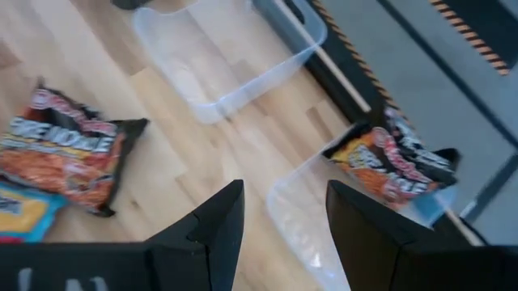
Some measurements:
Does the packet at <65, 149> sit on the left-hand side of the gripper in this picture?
Yes.
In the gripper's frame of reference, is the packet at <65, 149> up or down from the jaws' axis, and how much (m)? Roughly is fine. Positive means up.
-0.04
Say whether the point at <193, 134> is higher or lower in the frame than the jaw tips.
Higher.
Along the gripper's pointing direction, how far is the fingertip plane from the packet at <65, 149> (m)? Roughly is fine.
0.16
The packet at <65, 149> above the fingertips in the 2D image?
Yes.
